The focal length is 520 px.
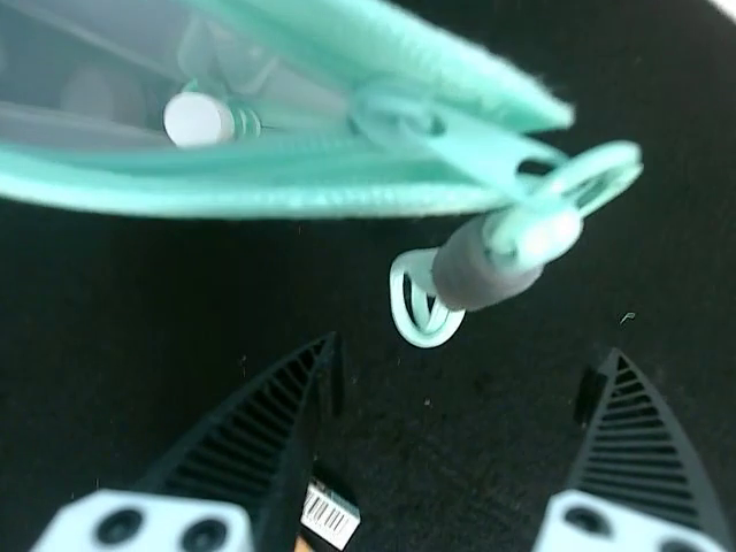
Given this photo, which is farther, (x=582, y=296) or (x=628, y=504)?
(x=582, y=296)

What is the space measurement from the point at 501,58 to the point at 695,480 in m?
0.286

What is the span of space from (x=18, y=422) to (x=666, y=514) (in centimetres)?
29.1

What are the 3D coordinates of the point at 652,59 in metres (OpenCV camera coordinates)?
(0.177, -0.130, 0.322)

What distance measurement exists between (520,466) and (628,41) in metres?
0.263

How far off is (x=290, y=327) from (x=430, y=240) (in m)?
0.092

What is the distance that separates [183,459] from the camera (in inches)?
3.53

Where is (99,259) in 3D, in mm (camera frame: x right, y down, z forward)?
(-143, -6, 280)

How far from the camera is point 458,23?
1.044ft

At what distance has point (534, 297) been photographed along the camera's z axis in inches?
11.60

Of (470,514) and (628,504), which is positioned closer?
(628,504)

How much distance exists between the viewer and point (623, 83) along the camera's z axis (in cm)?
31.9

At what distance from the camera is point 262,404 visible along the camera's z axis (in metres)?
0.107

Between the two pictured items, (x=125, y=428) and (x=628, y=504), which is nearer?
(x=628, y=504)

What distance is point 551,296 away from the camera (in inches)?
11.62

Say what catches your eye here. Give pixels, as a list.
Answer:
- pouch (288, 68)
- white cylinder (197, 116)

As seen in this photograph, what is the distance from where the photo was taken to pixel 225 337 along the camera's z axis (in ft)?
0.917

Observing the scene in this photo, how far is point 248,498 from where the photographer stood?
86 millimetres
